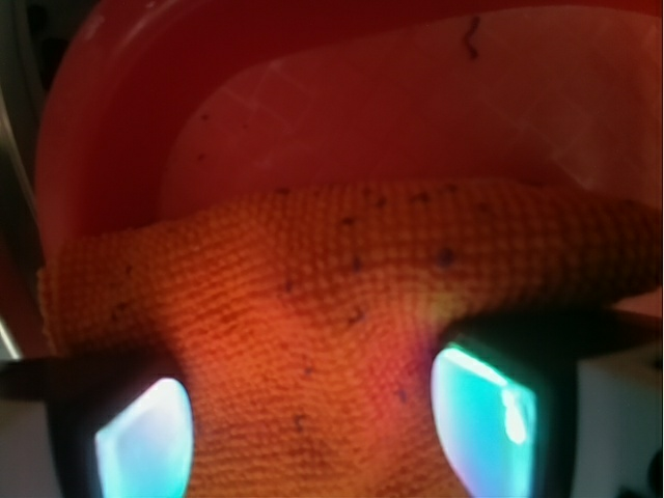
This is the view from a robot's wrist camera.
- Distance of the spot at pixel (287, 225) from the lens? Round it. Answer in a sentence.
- The spot at pixel (287, 225) appears at a camera distance of 6 cm.
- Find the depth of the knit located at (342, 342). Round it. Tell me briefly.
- The depth at the knit located at (342, 342) is 6 cm.
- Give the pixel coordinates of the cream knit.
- No cream knit in view, so I can't say.
